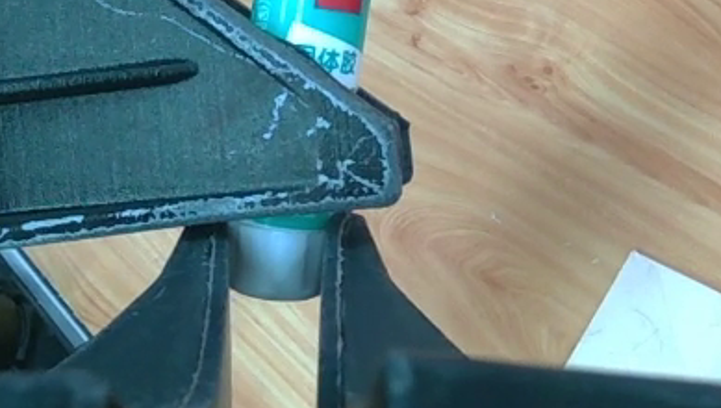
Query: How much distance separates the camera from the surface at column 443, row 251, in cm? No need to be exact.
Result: 42 centimeters or so.
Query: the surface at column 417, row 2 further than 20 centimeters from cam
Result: yes
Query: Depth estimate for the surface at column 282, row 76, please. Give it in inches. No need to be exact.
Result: The camera is 5 inches from the surface at column 282, row 76.
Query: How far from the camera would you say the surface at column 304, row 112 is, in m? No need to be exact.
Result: It's about 0.12 meters away.
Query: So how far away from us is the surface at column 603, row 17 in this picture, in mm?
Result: The camera is 432 millimeters from the surface at column 603, row 17.
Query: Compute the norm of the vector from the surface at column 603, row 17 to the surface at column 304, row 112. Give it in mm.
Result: My estimate is 354 millimeters.
